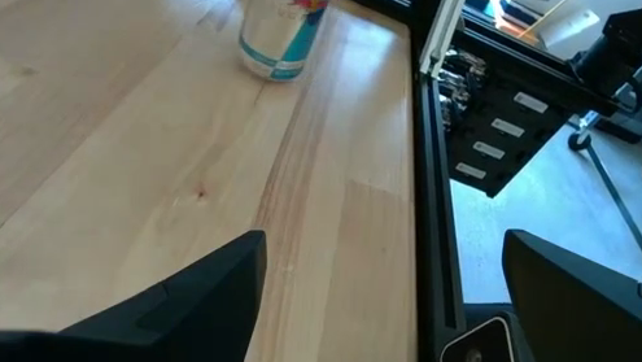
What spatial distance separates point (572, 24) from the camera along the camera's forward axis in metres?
2.547

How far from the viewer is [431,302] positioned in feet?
0.720

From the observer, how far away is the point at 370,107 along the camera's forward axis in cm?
33.8

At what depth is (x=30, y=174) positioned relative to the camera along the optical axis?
0.195 metres

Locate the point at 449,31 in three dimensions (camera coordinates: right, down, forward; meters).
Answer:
(0.129, -0.150, 0.413)

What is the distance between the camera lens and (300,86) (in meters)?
0.321

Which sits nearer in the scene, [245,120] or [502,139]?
[245,120]

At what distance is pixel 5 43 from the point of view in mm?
245

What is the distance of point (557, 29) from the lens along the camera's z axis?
2580 mm

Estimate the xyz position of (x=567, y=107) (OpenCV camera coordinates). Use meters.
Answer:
(0.311, -0.093, 0.512)

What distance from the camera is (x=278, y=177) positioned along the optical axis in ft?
0.816

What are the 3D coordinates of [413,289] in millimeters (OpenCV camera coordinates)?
(50, 59, 226)

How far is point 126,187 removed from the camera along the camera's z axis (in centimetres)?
20.8

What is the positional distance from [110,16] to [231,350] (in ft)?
0.953

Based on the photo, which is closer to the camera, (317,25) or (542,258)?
(542,258)

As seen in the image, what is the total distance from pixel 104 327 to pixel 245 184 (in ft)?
0.579

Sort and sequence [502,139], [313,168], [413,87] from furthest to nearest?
[502,139]
[413,87]
[313,168]

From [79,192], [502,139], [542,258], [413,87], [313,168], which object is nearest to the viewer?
[542,258]

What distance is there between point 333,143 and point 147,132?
4.63 inches

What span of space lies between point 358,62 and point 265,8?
136 mm

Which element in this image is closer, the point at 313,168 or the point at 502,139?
the point at 313,168

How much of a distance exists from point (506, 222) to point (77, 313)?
1695 millimetres

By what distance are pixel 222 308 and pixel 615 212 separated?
2456mm
